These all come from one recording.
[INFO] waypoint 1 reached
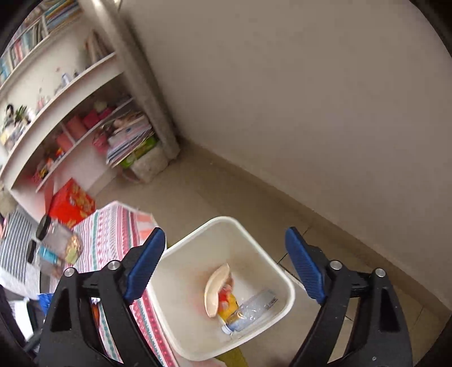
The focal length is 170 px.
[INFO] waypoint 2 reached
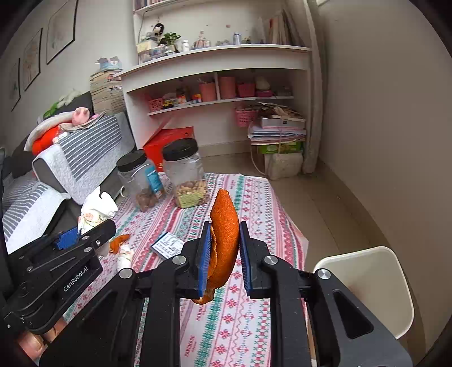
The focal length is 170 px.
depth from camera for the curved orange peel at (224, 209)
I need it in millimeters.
118
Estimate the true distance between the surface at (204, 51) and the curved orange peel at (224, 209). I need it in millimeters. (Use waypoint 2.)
792
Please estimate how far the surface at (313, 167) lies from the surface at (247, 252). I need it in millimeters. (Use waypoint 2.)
1001
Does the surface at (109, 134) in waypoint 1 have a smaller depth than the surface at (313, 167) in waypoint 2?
yes
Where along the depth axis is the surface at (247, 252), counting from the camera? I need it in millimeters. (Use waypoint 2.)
85
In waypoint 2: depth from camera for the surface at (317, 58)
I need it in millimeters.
599
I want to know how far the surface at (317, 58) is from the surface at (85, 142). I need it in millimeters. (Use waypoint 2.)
1254
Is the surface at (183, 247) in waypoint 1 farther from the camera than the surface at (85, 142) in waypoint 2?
no
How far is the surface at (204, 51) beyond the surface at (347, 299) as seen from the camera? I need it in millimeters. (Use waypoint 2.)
563
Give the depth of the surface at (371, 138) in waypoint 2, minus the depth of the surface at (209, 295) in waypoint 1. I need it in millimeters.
116
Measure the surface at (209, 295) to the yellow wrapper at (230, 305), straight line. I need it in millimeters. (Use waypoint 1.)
74
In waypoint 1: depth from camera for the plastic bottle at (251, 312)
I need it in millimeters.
372
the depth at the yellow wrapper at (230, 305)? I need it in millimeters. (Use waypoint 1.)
401
